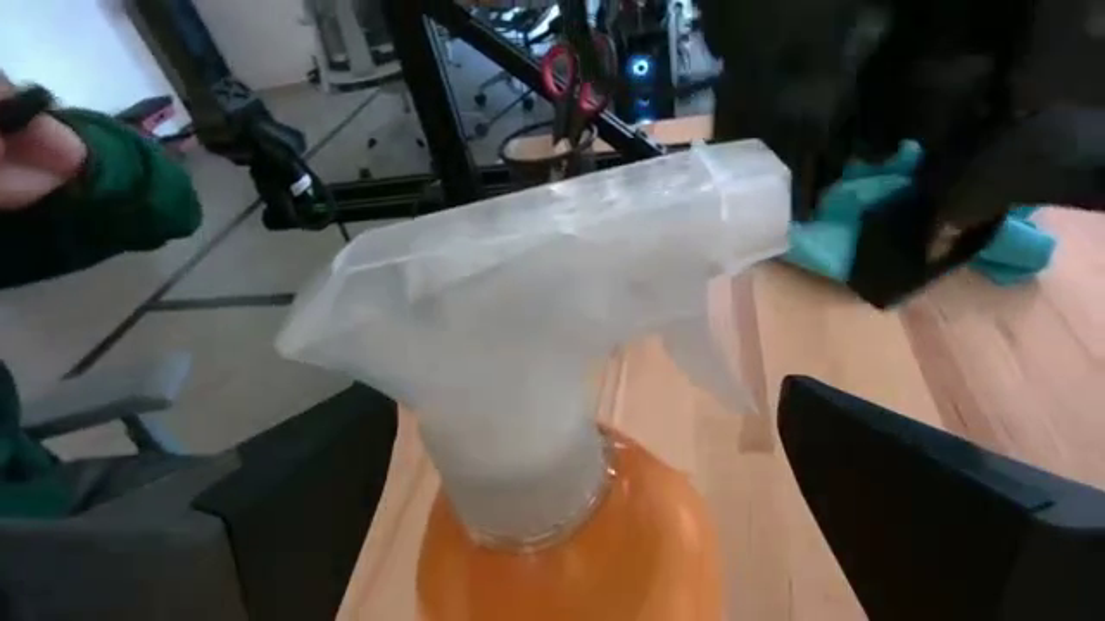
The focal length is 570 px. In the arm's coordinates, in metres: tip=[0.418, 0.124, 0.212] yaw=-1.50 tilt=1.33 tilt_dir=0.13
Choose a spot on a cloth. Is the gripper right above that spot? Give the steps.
Cloth: at (1014, 257)
Spot straight below the gripper: (606, 407)
Error right in the image ≈ 0.269 m
Error up in the image ≈ 0.252 m
Image right, in the arm's axes = (cos(yaw), sin(yaw)) = (cos(-1.50), sin(-1.50)) = (0.071, -0.997)
Image up, in the arm's axes = (-sin(yaw), cos(yaw)) = (0.997, 0.071)
Move = error right × image right + error up × image up = 0.269 × (0.071, -0.997) + 0.252 × (0.997, 0.071) = (0.270, -0.250) m
New position = tip + move = (0.418, 0.124) + (0.270, -0.250) = (0.688, -0.126) m
Length of the move = √(0.270² + (-0.250)²) = 0.368 m
Lined up (within 0.02 m)? 0.368 ≥ 0.02, so no
